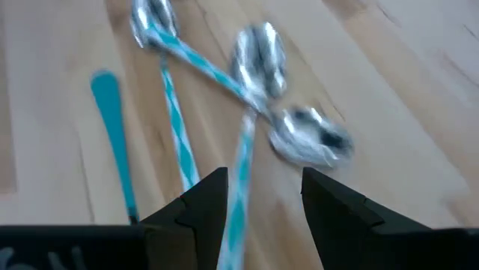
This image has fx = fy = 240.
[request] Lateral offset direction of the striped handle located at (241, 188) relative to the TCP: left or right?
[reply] Left
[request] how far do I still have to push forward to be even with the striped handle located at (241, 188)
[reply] Approximately 0.032 metres
